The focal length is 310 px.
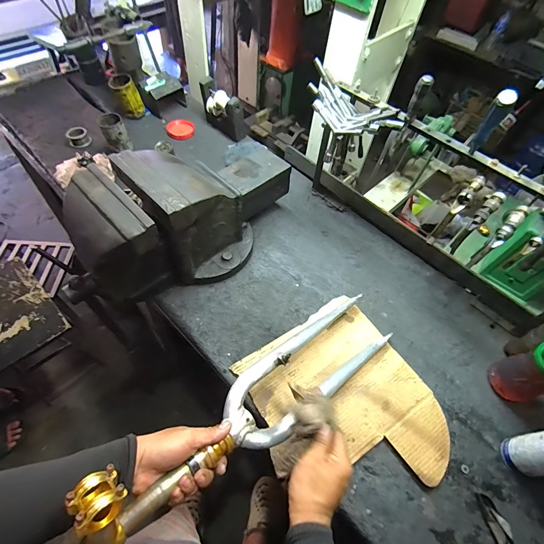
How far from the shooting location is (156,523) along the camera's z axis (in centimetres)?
60.9

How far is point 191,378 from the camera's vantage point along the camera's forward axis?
59.21 inches

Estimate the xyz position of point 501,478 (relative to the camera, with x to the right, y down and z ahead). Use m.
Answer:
(0.425, 0.383, 0.580)

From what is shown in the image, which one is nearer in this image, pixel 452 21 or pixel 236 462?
pixel 236 462

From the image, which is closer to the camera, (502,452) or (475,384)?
(502,452)

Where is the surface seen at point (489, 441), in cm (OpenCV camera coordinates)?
(42.9, 33.4, 61.7)

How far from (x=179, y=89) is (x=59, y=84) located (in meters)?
0.468

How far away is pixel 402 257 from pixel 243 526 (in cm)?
111.7

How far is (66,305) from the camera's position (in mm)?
1499

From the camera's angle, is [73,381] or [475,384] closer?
[475,384]

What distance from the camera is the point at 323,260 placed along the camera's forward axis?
0.835m

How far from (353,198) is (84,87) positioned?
110.9 cm

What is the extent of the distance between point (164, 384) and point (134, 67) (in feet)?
4.207

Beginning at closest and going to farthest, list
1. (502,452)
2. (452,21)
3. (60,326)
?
(502,452), (60,326), (452,21)

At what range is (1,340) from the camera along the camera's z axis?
97.9 cm

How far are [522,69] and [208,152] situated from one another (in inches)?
82.46

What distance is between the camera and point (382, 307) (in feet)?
2.512

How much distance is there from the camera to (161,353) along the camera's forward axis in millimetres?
1507

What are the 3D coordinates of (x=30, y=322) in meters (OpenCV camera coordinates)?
(-0.783, 0.164, 1.015)

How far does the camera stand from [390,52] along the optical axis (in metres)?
0.945

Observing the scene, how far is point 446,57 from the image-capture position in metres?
2.236

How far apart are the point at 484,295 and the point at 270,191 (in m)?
0.588

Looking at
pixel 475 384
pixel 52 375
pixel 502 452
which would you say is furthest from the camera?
pixel 52 375
